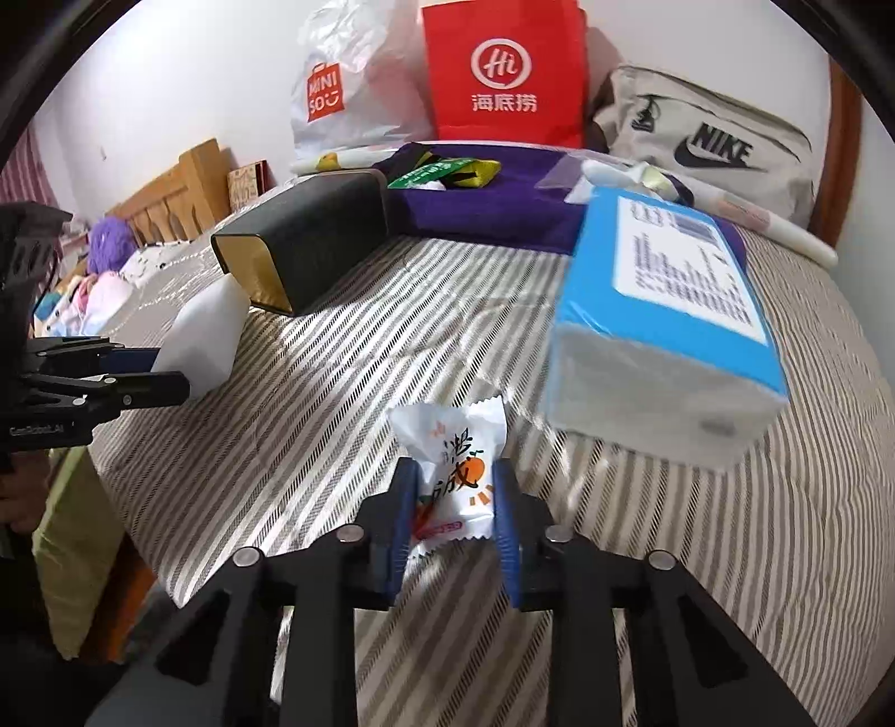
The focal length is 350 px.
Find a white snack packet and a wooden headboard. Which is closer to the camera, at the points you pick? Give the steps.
White snack packet: at (455, 445), depth ≈ 12.5 cm
Wooden headboard: at (184, 200), depth ≈ 74.6 cm
Compare the depths: 12.5 < 74.6
Closer: white snack packet
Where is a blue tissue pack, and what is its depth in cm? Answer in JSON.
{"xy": [666, 362], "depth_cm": 9.0}
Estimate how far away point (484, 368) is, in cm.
16.6
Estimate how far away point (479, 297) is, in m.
0.205
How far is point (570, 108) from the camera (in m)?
0.349
